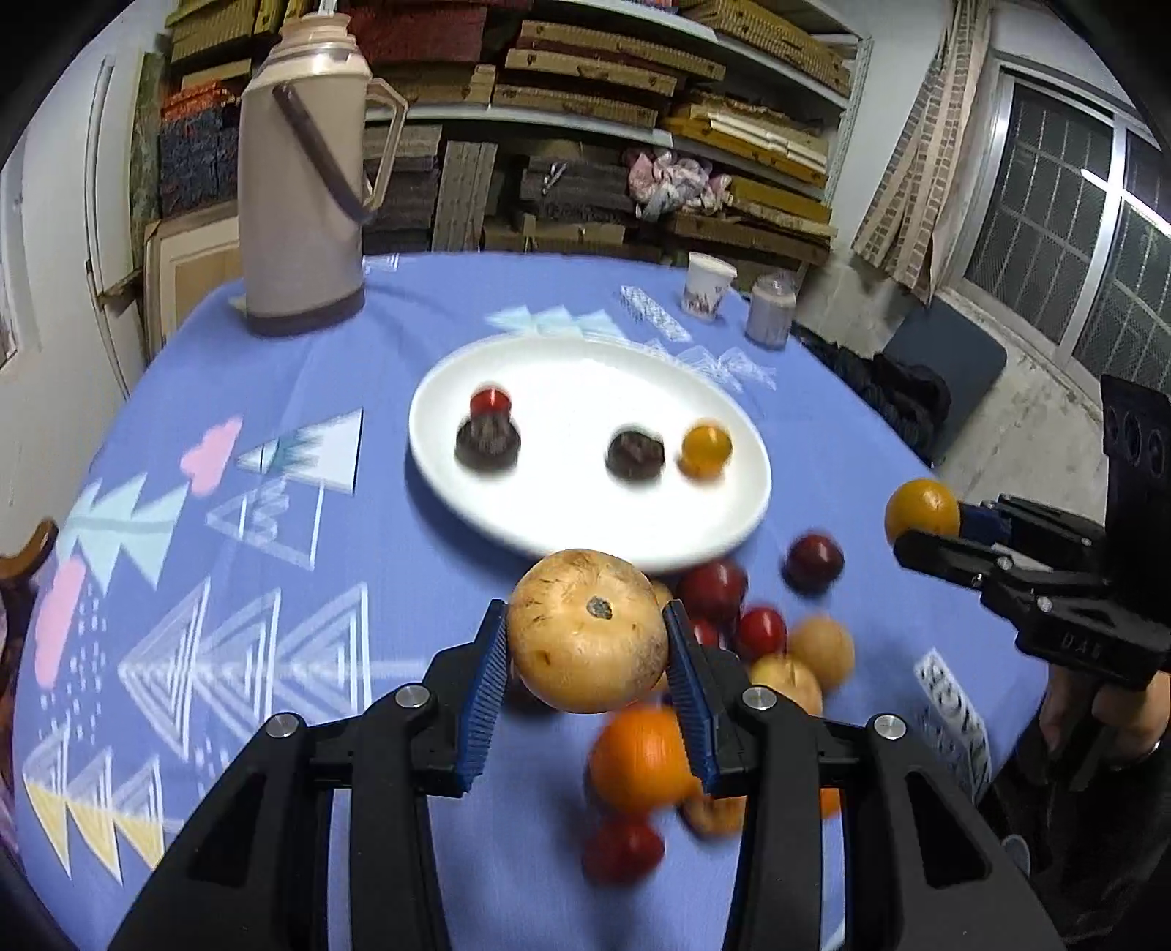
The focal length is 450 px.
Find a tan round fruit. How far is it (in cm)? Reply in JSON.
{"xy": [587, 635], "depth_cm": 9.9}
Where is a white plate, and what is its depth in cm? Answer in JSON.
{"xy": [575, 391], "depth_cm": 38.4}
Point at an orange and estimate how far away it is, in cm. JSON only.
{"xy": [921, 503], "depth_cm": 14.8}
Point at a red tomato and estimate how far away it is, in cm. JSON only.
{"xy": [623, 850], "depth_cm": 13.5}
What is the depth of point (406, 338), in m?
0.42
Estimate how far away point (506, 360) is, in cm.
37.1
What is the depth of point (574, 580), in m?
0.11
